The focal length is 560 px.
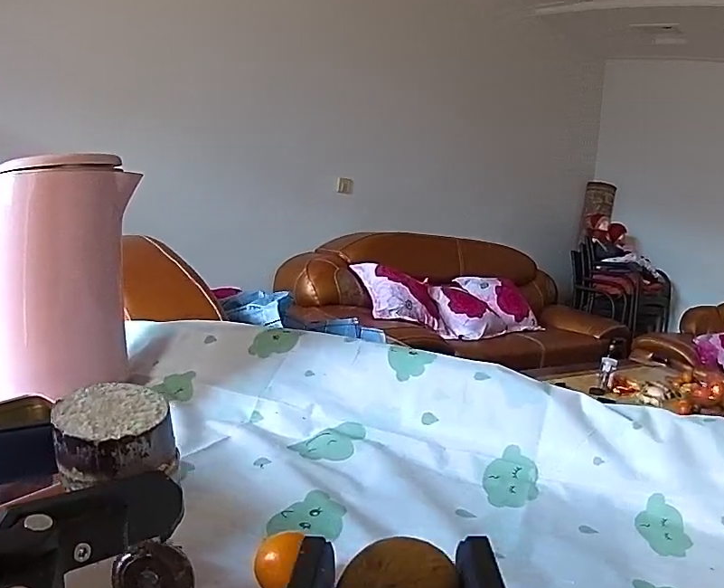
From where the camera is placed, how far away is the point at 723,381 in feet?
6.13

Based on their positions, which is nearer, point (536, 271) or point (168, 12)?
point (168, 12)

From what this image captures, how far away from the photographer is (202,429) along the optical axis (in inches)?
17.13

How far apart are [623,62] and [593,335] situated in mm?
2758

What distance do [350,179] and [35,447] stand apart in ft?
10.15

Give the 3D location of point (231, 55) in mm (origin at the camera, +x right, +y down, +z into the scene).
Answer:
(-662, -1247, 2624)

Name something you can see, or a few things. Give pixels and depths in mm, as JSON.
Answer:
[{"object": "orange", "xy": [276, 563], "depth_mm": 233}]

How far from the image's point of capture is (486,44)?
3608 millimetres

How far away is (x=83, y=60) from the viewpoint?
2.19 metres

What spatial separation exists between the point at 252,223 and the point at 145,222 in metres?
0.57

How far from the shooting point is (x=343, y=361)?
49.6 cm

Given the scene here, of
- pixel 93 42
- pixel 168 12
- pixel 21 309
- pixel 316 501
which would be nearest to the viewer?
pixel 316 501

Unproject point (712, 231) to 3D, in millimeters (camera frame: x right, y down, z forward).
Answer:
(2667, -615, 3677)

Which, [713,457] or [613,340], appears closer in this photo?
[713,457]

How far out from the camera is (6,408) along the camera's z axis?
13.24 inches

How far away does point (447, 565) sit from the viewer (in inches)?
3.96

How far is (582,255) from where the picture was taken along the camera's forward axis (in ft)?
13.45

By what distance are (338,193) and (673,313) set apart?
9.114ft
